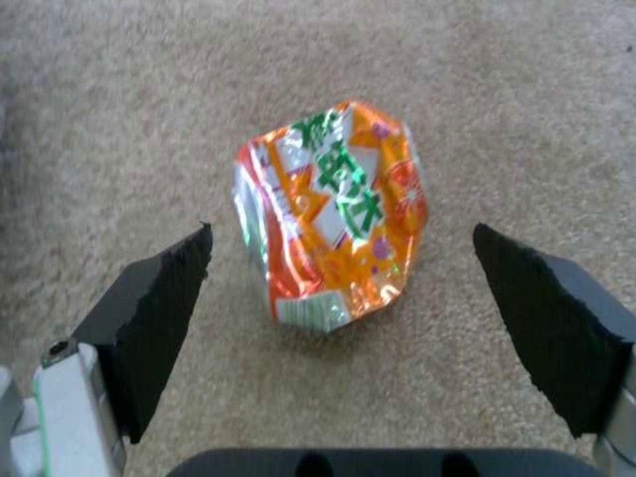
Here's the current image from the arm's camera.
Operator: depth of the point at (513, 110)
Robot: 9.6 in.
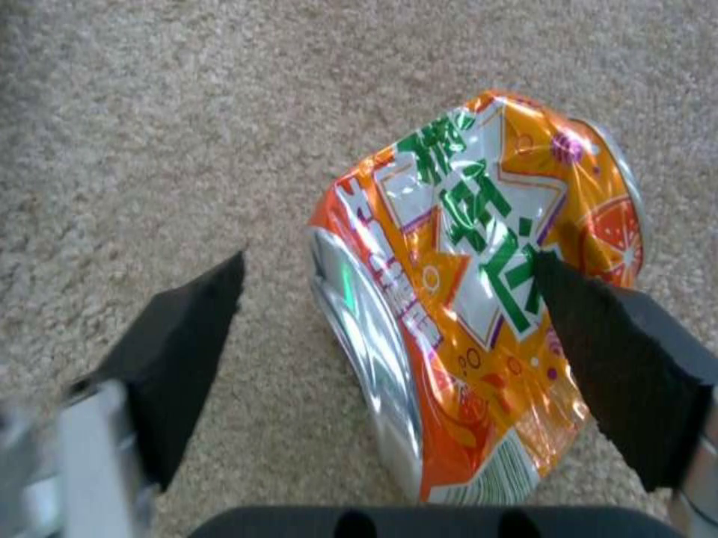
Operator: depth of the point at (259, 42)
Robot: 7.0 in.
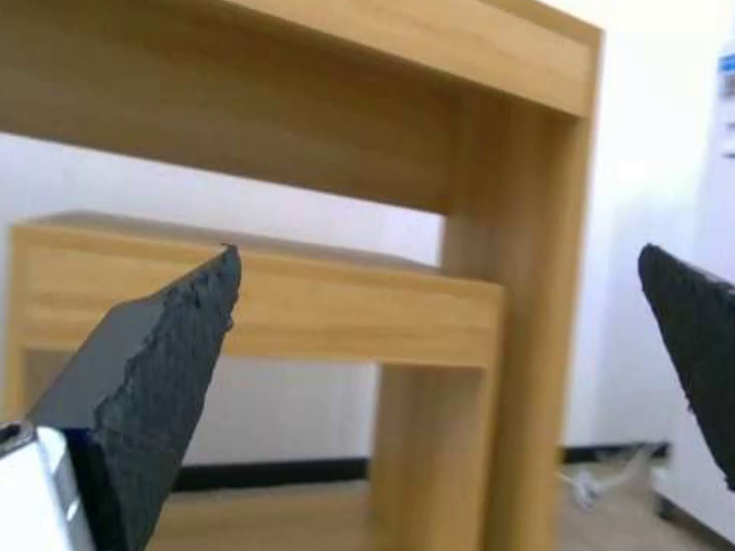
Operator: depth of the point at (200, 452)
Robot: 42.2 in.
